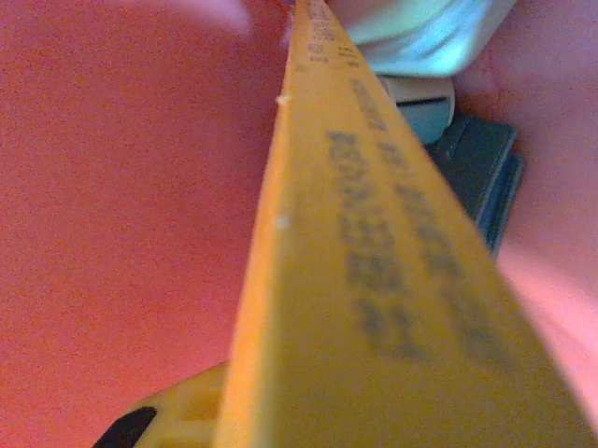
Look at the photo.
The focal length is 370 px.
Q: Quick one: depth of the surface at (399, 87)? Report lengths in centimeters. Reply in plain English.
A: About 19.8 centimeters.
